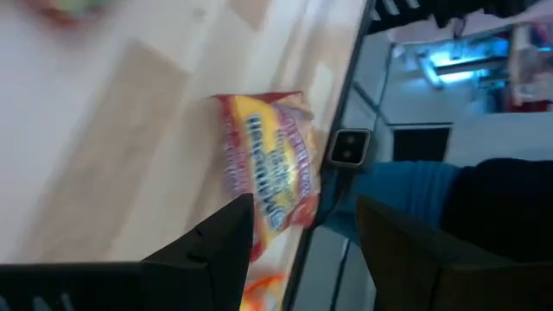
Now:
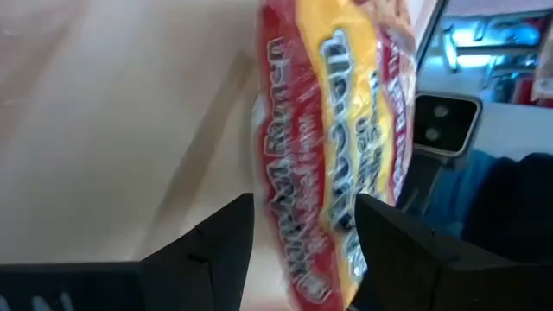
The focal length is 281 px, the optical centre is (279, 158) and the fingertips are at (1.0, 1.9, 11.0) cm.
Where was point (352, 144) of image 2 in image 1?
[267, 162]
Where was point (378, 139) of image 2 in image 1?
[286, 161]
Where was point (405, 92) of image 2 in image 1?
[306, 139]
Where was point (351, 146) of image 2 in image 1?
[267, 163]
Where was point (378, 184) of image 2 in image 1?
[290, 187]
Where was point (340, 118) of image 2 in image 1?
[258, 149]
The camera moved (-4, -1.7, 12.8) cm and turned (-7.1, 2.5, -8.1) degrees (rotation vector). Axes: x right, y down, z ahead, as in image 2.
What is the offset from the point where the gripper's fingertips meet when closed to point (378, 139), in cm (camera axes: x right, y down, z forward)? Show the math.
Same point in image 1: (286, 161)
Lens distortion: small
Corrected for the turn = (286, 161) rotated by (7.1, -2.5, 8.1) degrees = (276, 126)
Disparity in x = 276 - 378 = -102 px
Pixels from centre = 276 - 279 = -3 px
Depth = (focal length × move right - pixels from centre × move ahead) / disparity = (281 × (-4) - (-3) × 12.8) / (-102) = (-1124 - (-38.4)) / (-102) = -1085.6 / (-102) = 10.6 cm
Right of the camera = (x - centre x) × depth / focal length = (378 - 279) × 10.6 / 281 = 3.7 cm
Down from the camera = (y - centre y) × depth / focal length = (139 - 158) × 10.6 / 281 = -0.7 cm
Offset = (right, down, depth) - fingertips = (3.7, -0.7, 10.6) - (1.0, 1.9, 11.0) = (2.7, -2.6, -0.4) cm
Would closing now pinch that exact spot? no
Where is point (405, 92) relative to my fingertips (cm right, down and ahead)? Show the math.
Same point in image 1: (306, 139)
Lens distortion: small
Corrected for the turn = (306, 139) rotated by (7.1, -2.5, 8.1) degrees = (299, 107)
Disparity in x = 299 - 405 = -106 px
Pixels from centre = 299 - 279 = 20 px
Depth = (focal length × move right - pixels from centre × move ahead) / disparity = (281 × (-4) - 20 × 12.8) / (-106) = (-1124 - 256) / (-106) = -1380 / (-106) = 13.0 cm
Right of the camera = (x - centre x) × depth / focal length = (405 - 279) × 13.0 / 281 = 5.8 cm
Down from the camera = (y - centre y) × depth / focal length = (92 - 158) × 13.0 / 281 = -3.1 cm
Offset = (right, down, depth) - fingertips = (5.8, -3.1, 13.0) - (1.0, 1.9, 11.0) = (4.8, -5.0, 2.0) cm
Would closing now pinch that exact spot? no
